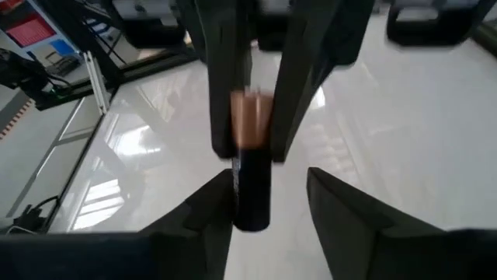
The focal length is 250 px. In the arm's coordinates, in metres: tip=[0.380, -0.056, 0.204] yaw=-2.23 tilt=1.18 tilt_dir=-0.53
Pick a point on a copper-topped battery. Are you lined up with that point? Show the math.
Copper-topped battery: pixel (251, 103)
Where the gripper would land if lowered straight down: (271, 182)
Offset right in the image ≈ 0.004 m
Offset up in the image ≈ -0.002 m
Image right, in the arm's axes = (cos(yaw), sin(yaw)) = (cos(-2.23), sin(-2.23)) = (-0.612, -0.790)
Image up, in the arm's axes = (-sin(yaw), cos(yaw)) = (0.790, -0.612)
Move = offset right · image right + offset up · image up = 0.004 · (-0.612, -0.790) + (-0.002) · (0.790, -0.612) = (-0.004, -0.002) m
New position = tip + move = (0.380, -0.056) + (-0.004, -0.002) = (0.376, -0.058) m
Length of the move = √((-0.004)² + (-0.002)²) = 0.004 m
Lined up (within 0.02 m)? 0.004 < 0.02, so yes
